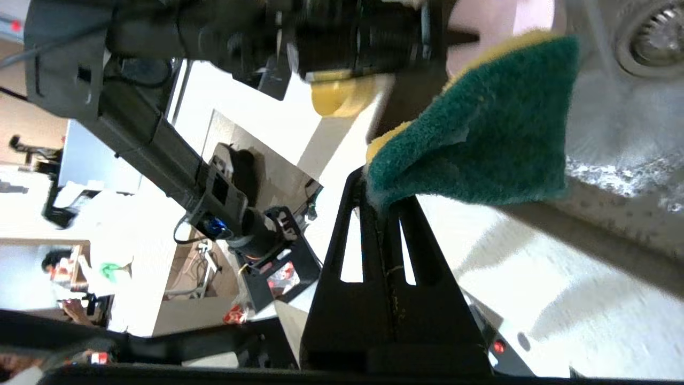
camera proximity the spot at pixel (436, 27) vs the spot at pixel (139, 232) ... The spot at pixel (436, 27).
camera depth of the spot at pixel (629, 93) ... 46.5 cm.
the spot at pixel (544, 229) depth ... 34.4 cm.
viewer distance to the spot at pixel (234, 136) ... 300.8 cm.
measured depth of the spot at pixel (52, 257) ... 434.7 cm.
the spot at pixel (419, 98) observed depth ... 59.3 cm.
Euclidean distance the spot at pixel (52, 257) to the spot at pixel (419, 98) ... 544.4 cm.
